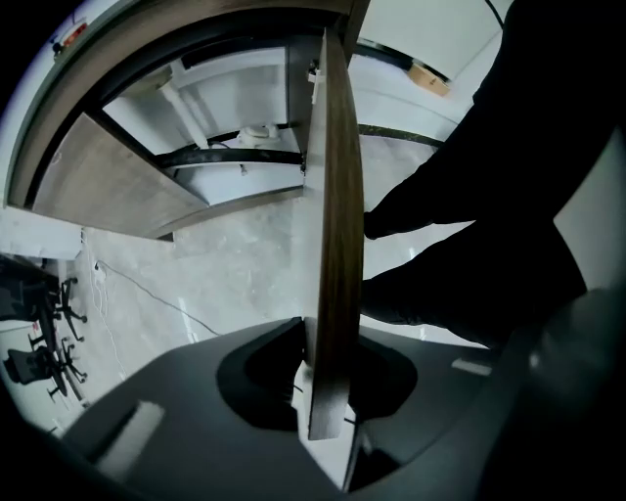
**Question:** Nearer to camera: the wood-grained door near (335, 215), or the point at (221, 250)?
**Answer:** The wood-grained door near (335, 215) is in front.

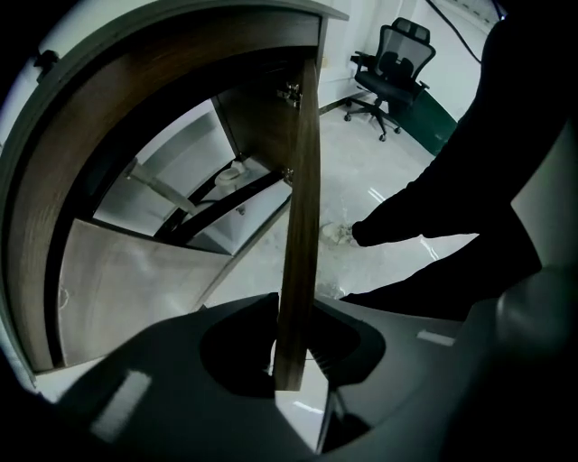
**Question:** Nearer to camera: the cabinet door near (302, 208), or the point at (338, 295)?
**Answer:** The cabinet door near (302, 208) is in front.

